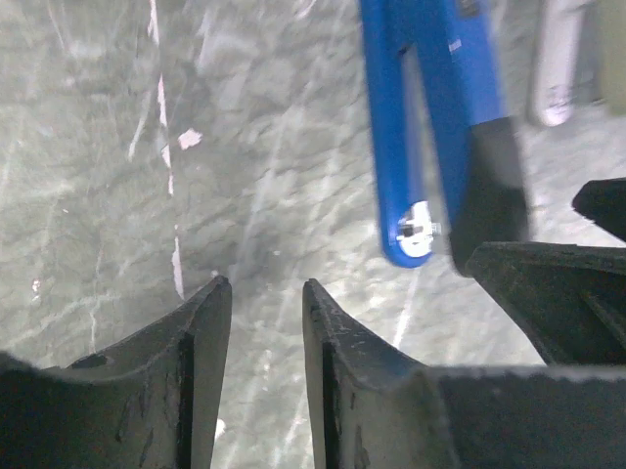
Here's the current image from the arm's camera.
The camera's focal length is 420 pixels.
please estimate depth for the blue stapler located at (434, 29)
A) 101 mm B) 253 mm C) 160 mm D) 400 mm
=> C)
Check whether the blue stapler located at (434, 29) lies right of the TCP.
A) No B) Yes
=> B)
